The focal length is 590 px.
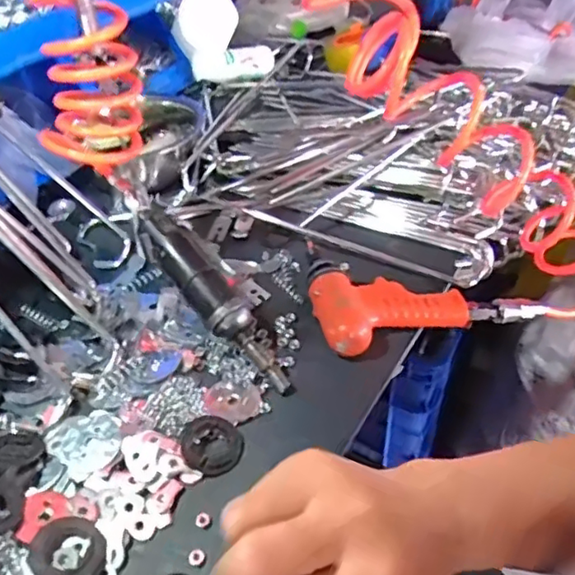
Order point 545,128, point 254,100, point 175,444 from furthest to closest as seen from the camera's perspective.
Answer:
point 254,100, point 545,128, point 175,444

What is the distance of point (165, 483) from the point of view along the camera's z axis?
45.4 cm

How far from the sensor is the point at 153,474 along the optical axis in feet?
1.501

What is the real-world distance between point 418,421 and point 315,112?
0.463 m

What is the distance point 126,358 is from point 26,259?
124mm

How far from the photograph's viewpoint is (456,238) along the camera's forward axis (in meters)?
0.659

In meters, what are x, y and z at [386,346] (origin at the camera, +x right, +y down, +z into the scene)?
(0.094, 0.056, 0.557)

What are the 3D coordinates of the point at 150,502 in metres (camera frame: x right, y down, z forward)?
(-0.103, 0.162, 0.444)

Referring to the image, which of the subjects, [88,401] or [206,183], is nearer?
[88,401]

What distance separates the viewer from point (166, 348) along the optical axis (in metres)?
0.554

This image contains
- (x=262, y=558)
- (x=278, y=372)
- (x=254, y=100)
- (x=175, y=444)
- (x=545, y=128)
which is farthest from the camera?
(x=254, y=100)

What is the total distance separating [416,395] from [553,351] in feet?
0.608

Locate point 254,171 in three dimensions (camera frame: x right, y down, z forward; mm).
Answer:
(-44, -152, 777)

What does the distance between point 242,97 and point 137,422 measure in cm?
65.9

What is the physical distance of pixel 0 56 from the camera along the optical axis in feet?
2.455

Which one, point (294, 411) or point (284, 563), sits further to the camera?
point (294, 411)

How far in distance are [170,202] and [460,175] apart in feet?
1.177

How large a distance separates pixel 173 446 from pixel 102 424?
6.5cm

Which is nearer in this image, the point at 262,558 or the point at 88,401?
the point at 262,558

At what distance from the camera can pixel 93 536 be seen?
417mm

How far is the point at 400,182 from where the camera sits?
70.3 centimetres

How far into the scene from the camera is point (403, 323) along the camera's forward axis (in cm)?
55.7

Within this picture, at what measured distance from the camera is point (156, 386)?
0.509 m
